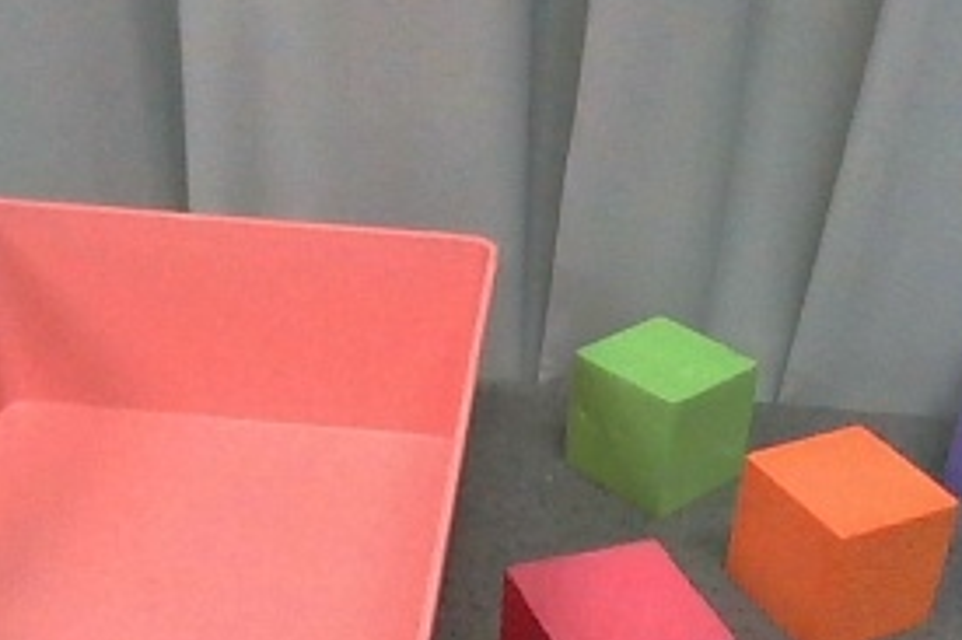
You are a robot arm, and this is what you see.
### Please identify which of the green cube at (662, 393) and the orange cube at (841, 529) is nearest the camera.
the orange cube

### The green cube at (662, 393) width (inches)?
around 3.3 inches

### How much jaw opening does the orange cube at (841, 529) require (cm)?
around 9.7 centimeters

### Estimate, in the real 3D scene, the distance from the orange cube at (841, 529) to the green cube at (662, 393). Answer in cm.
around 12.0 centimeters

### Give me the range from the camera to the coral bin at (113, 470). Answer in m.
around 0.642 meters

